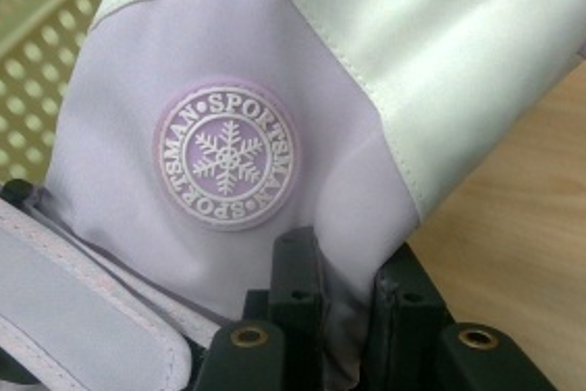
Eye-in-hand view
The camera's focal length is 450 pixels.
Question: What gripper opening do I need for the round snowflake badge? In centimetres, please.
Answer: 2.6cm.

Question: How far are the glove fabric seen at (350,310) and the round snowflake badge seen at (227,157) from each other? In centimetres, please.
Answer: 4.0cm.

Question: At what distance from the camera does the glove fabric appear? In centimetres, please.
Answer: 9.4cm.

